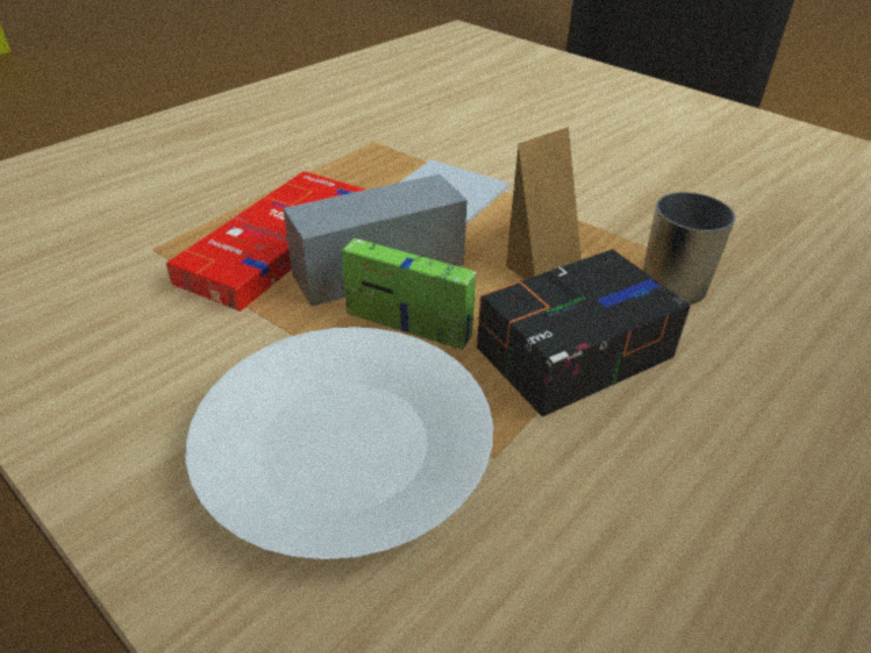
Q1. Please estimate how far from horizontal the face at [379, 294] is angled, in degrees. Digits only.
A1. 90

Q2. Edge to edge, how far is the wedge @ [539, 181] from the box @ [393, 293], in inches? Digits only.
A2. 2.9

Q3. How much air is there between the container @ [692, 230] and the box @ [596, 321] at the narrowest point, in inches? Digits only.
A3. 1.3

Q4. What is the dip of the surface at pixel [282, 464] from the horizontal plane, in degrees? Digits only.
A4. 0

